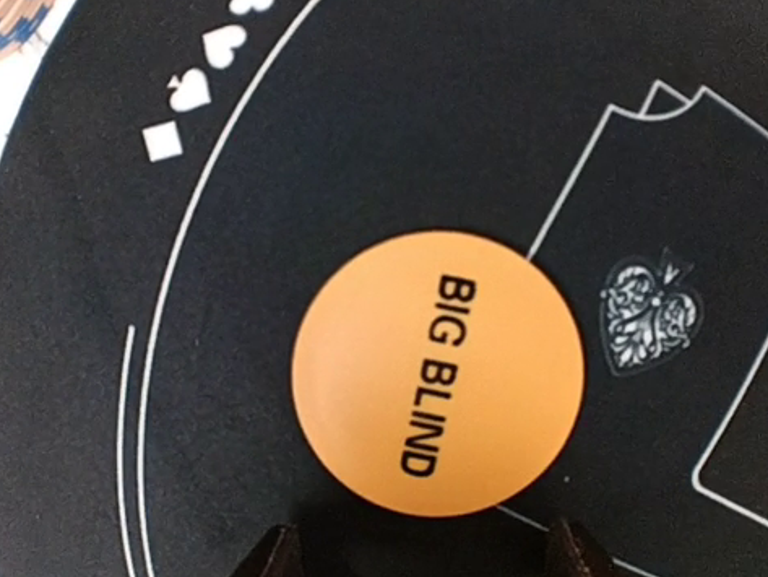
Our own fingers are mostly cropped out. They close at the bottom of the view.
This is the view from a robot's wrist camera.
forward gap from the gripper tips along the gripper's pointing direction to the orange disc located at (x=437, y=368) = 0.6 inches
required vertical fingertip shift to the orange disc located at (x=437, y=368), wrist frame = 1.2 inches up
